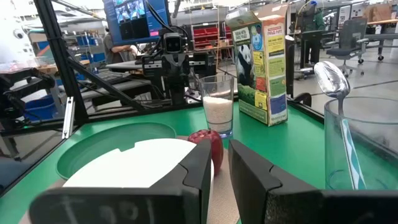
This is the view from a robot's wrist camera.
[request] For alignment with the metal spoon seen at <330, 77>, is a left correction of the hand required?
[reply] No.
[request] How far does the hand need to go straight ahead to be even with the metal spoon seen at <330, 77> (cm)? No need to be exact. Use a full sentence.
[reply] Along the gripper's pointing direction, the metal spoon seen at <330, 77> lies ahead of the fingertips by 18 cm.
